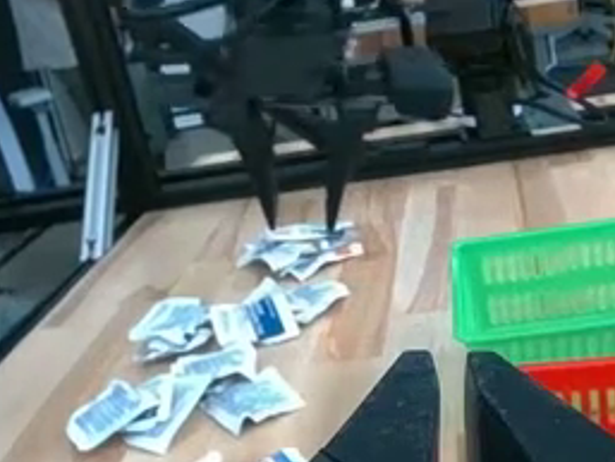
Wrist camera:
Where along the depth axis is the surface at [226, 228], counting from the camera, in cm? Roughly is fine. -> about 71 centimetres
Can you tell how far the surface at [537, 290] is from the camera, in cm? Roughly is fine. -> about 44 centimetres
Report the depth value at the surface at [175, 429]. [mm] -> about 425 millimetres
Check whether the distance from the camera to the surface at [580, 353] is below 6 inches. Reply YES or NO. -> NO
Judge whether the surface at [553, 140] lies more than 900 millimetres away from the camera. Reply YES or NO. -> NO
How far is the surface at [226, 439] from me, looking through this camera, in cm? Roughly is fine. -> about 41 centimetres
